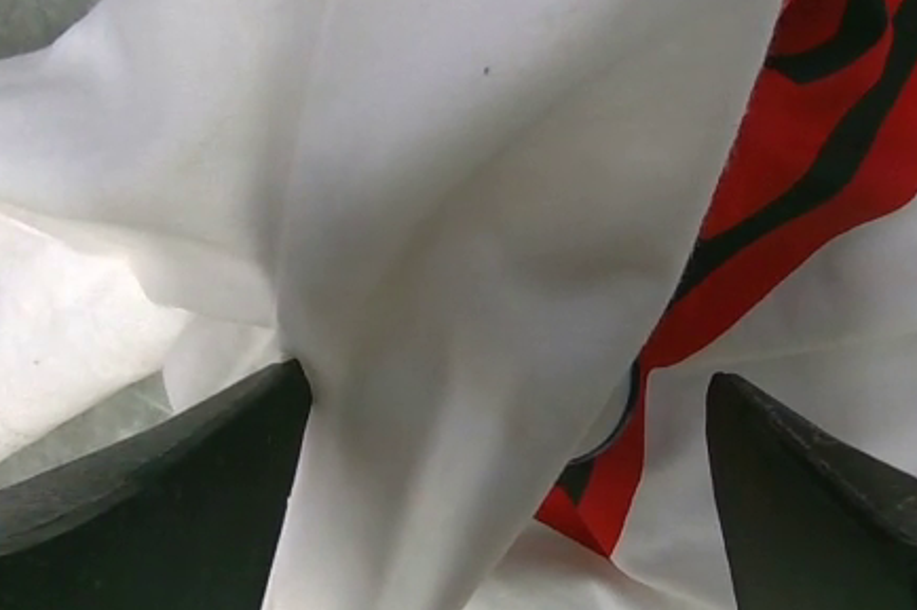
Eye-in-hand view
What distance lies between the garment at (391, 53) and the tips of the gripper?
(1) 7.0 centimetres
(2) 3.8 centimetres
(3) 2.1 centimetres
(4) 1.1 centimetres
(1)
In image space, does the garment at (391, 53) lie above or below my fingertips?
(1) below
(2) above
(2)
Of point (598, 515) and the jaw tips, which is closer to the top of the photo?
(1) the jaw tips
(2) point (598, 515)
(1)
